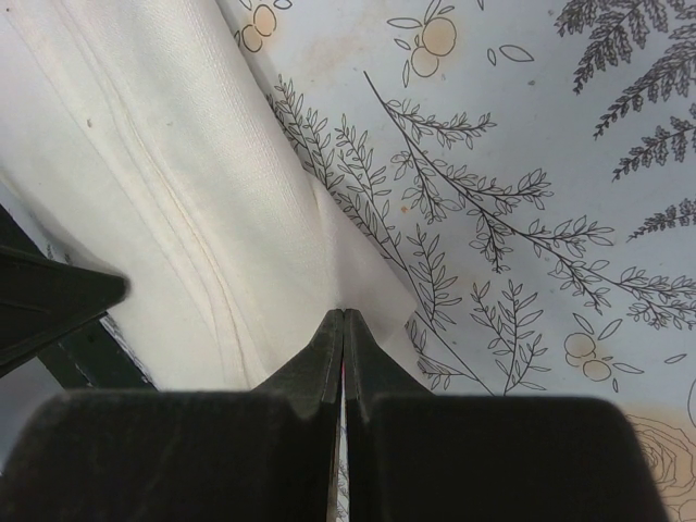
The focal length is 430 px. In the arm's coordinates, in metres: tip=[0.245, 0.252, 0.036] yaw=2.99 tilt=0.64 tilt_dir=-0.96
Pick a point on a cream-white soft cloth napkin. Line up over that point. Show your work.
Cream-white soft cloth napkin: pixel (146, 151)
Where the gripper would land: (372, 292)
Gap right in the picture ~ -0.097 m
Gap up in the picture ~ 0.050 m
Picture right, in the arm's axes = (cos(yaw), sin(yaw)) = (cos(2.99), sin(2.99)) = (-0.989, 0.151)
Picture up, in the arm's axes = (-sin(yaw), cos(yaw)) = (-0.151, -0.989)
Move = gap right * picture right + gap up * picture up = -0.097 * (-0.989, 0.151) + 0.050 * (-0.151, -0.989) = (0.088, -0.064) m
New position = tip + move = (0.245, 0.252) + (0.088, -0.064) = (0.333, 0.188) m
Length of the move = sqrt(0.088**2 + (-0.064)**2) = 0.109 m
Lined up already (within 0.02 m)? 0.109 >= 0.02, so no
